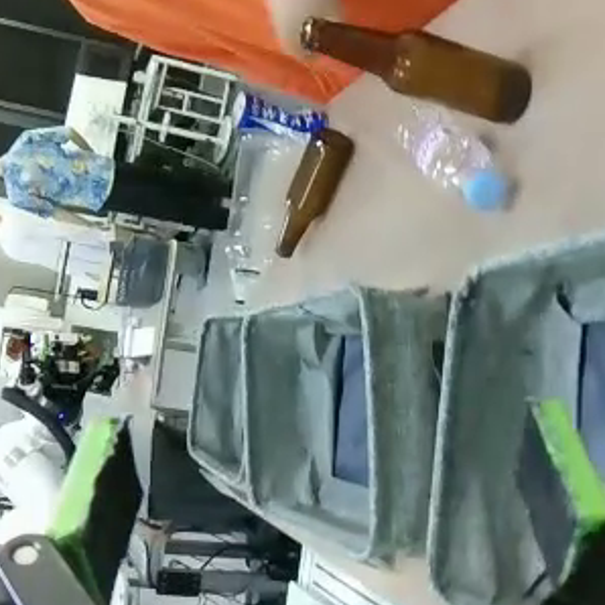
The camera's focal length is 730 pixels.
[request] Determine the length of the bottle at <419, 63>. (Unit: inches) Digits only.
[reply] 7.5
[request] For a two-finger grasp, how wide is the bottle at <419, 63> in inches? Digits only.
[reply] 1.9
[request] What is the depth value of the bottle at <419, 63> in inches? Digits only.
[reply] 21.6
